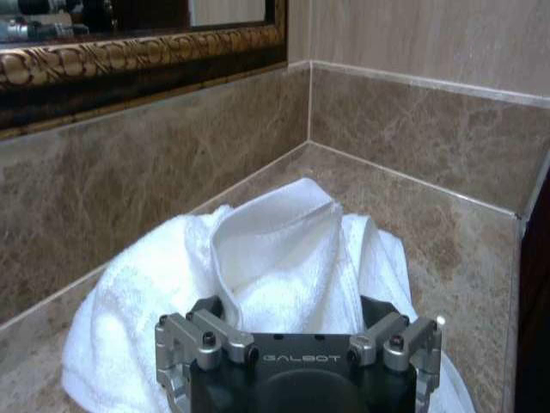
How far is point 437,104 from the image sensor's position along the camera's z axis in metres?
0.423

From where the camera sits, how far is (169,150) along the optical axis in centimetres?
34.6

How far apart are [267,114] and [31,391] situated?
381 mm

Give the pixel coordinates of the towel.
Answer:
(275,268)

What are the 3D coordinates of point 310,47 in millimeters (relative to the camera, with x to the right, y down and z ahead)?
(64, -237, 540)

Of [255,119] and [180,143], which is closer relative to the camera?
[180,143]

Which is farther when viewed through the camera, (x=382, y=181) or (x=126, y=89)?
(x=382, y=181)

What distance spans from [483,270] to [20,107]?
479 millimetres

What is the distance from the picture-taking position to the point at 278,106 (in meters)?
0.489

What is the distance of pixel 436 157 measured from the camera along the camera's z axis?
0.443 metres

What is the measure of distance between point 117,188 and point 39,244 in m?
0.078

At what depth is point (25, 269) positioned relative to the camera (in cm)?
26.2

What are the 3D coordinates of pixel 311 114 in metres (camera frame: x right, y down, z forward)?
(0.068, -0.147, 0.566)

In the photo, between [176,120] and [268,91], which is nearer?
[176,120]

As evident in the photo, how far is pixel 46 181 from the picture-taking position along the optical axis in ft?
0.848

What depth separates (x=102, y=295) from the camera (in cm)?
20.8

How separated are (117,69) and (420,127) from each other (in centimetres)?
42.2

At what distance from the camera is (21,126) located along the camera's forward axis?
23.7cm
